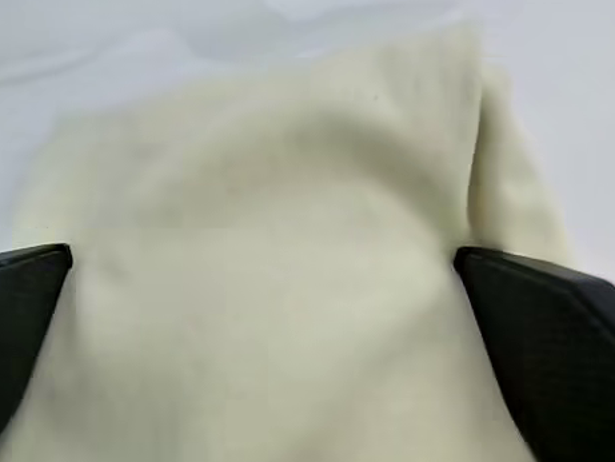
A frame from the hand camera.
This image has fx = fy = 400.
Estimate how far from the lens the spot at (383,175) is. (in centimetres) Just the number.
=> 9.7
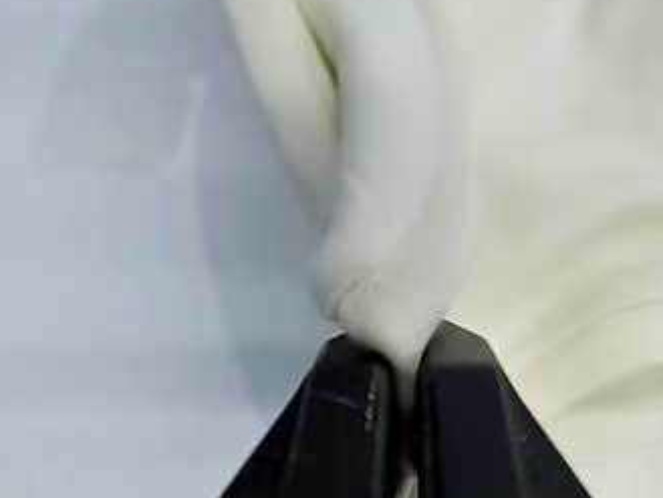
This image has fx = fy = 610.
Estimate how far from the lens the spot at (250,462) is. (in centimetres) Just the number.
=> 6.5
